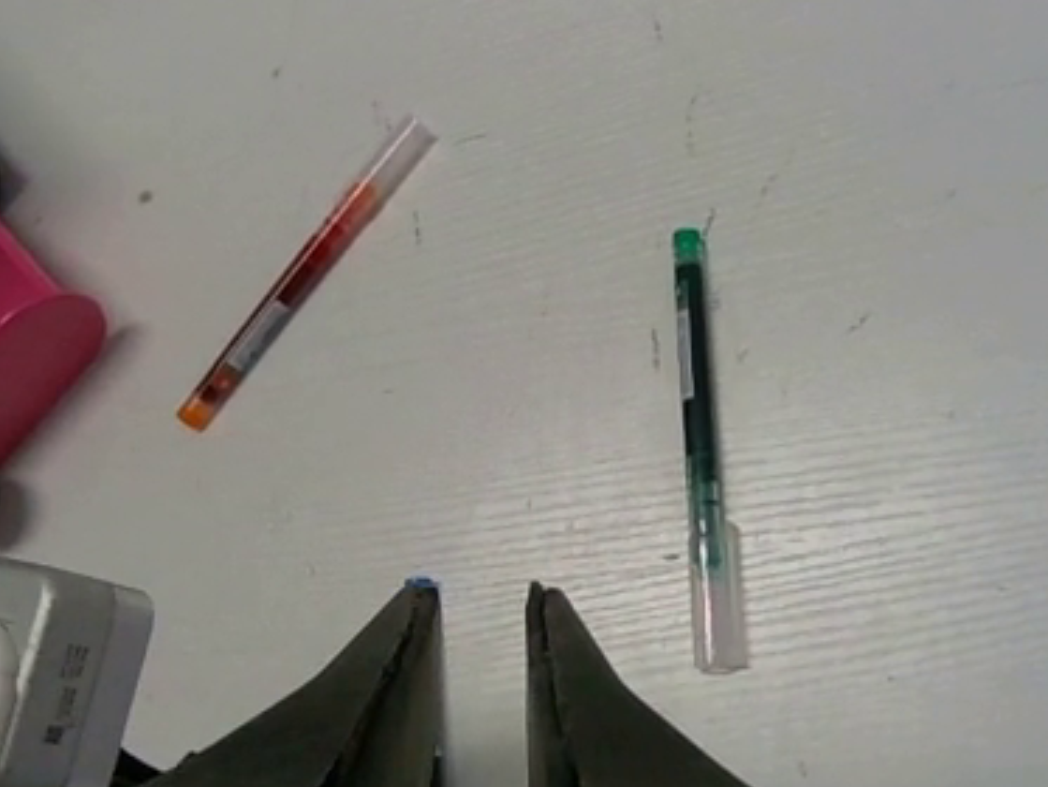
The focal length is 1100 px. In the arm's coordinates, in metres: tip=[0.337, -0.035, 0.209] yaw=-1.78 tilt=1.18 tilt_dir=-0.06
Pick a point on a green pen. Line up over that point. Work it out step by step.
Green pen: at (717, 616)
Going straight down, the gripper lands at: (730, 715)
Offset right in the image ≈ -0.001 m
Offset up in the image ≈ 0.028 m
Image right, in the arm's axes = (cos(yaw), sin(yaw)) = (cos(-1.78), sin(-1.78)) = (-0.208, -0.978)
Image up, in the arm's axes = (-sin(yaw), cos(yaw)) = (0.978, -0.208)
Move = offset right × image right + offset up × image up = -0.001 × (-0.208, -0.978) + 0.028 × (0.978, -0.208) = (0.028, -0.005) m
New position = tip + move = (0.337, -0.035) + (0.028, -0.005) = (0.365, -0.040) m
Distance to move = √(0.028² + (-0.005)²) = 0.028 m
Lined up already (within 0.02 m)? 0.028 ≥ 0.02, so no
